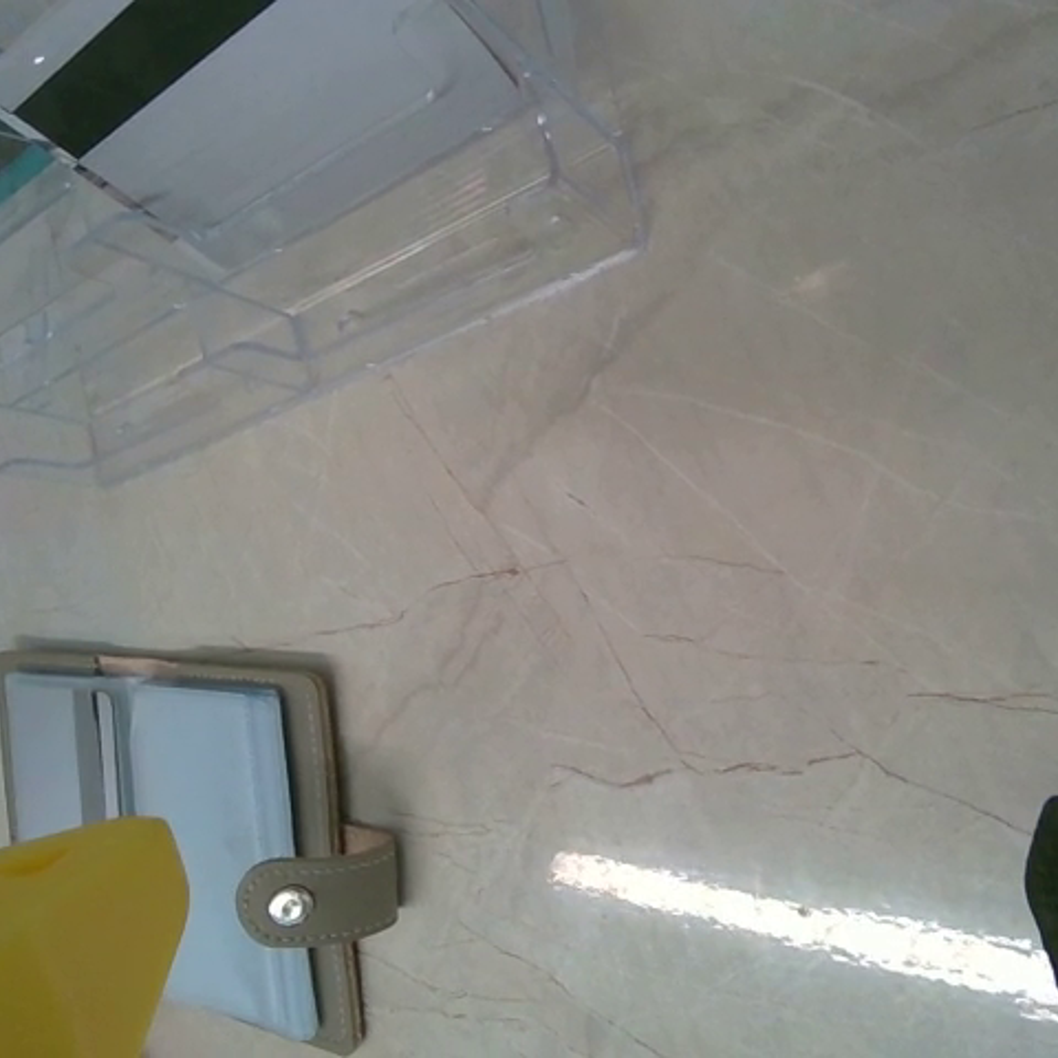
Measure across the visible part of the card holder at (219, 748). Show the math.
True size ~ 10.2 cm
Edges: (183, 1002), (201, 659)
Size in the image = sqrt((201 - 183)**2 + (1002 - 659)**2) = 343 px
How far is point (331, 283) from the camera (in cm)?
21.6
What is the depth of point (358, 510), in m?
0.22
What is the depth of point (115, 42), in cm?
14.8
